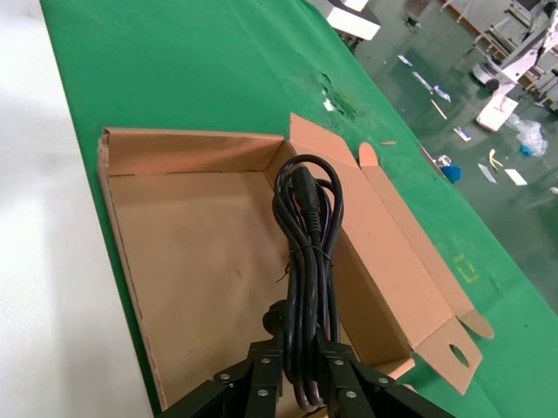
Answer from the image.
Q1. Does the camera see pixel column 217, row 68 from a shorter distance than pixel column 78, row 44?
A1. no

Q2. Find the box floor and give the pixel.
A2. column 192, row 252

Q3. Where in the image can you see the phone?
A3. can't see any phone

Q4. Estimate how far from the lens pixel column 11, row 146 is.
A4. 25.7 cm

